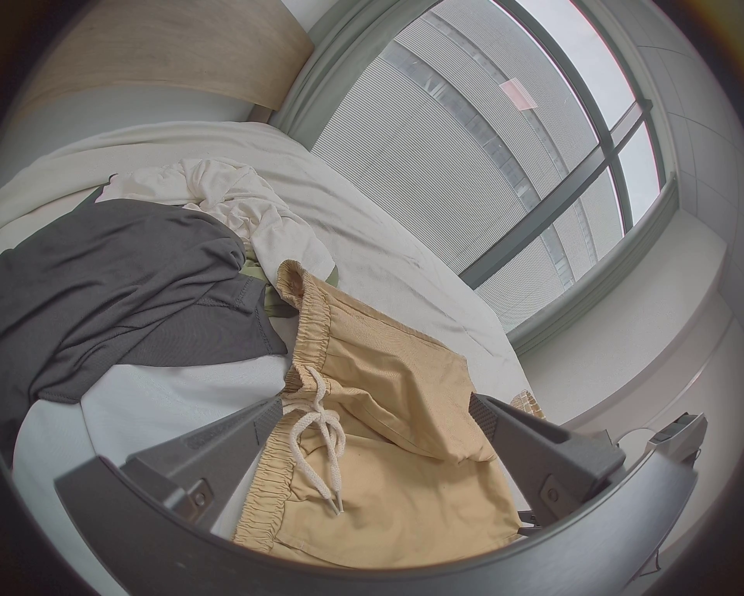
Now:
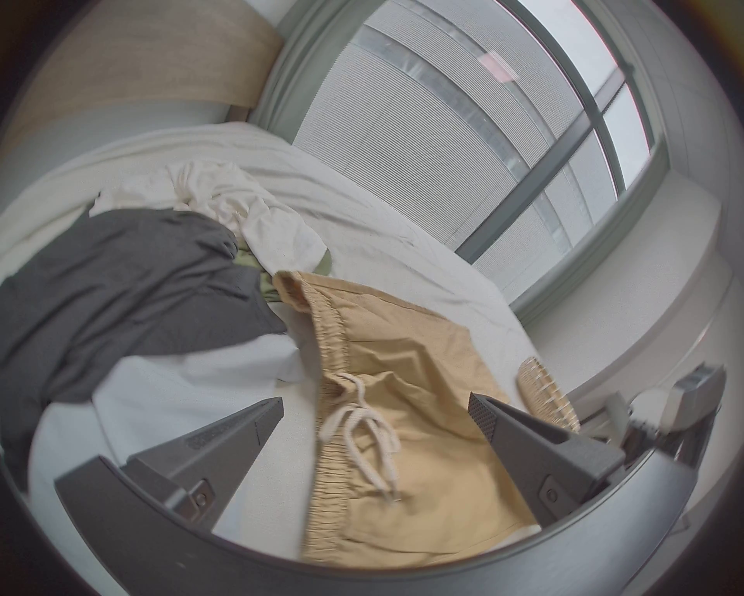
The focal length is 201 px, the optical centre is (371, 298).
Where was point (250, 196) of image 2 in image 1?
[263, 203]
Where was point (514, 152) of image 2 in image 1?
[525, 180]
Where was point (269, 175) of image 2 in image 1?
[284, 181]
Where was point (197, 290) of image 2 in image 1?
[198, 300]
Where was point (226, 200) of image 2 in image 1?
[238, 206]
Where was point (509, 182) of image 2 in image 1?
[519, 212]
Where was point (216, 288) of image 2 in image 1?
[218, 299]
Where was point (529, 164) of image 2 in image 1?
[540, 195]
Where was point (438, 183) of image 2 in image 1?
[449, 207]
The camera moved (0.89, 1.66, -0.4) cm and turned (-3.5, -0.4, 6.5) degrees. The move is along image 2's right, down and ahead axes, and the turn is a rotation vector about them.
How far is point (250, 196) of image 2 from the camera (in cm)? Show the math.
Match in image 1: (263, 203)
Lens distortion: too large to triangulate
Depth by eye: about 24.0 cm
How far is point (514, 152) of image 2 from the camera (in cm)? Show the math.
Match in image 1: (525, 180)
Lens distortion: too large to triangulate
Depth by eye: about 93.4 cm
